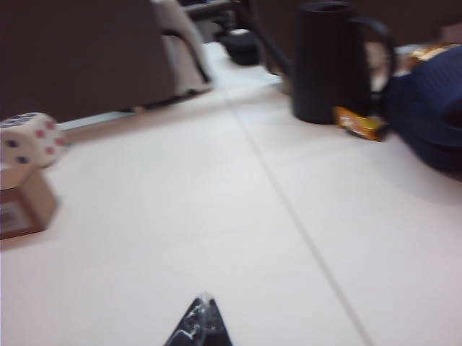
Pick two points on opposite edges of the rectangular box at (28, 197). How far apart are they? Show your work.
True size ~ 8.9 cm
Endpoints: (28, 164), (28, 233)
Size in the image = 233 - 164 = 69 px
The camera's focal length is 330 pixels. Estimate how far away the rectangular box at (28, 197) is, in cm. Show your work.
Distance = focal length * true size / size in the image = 330 * 8.9 / 69 = 42.6 cm
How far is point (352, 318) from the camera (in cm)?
25.0
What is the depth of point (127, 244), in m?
0.370
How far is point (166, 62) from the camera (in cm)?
69.9
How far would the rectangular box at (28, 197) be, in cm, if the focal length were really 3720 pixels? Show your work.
Distance = focal length * true size / size in the image = 3720 * 8.9 / 69 = 479.8 cm
